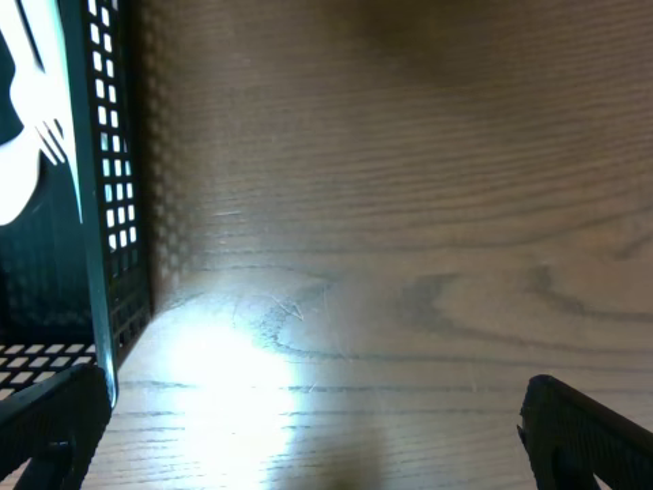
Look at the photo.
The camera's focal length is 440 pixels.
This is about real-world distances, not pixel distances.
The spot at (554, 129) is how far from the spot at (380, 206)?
4.4 inches
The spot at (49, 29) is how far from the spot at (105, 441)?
10.2 inches
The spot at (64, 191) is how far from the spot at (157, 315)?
3.7 inches
